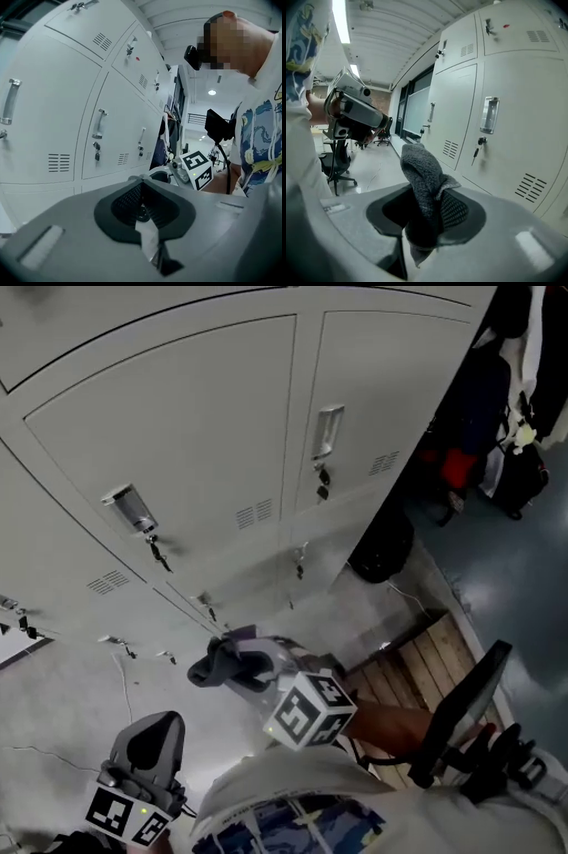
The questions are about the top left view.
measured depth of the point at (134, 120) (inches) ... 17.4
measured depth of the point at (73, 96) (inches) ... 7.4
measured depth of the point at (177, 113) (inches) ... 165.1
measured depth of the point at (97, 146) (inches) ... 11.5
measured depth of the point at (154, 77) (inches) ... 19.4
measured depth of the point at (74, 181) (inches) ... 9.5
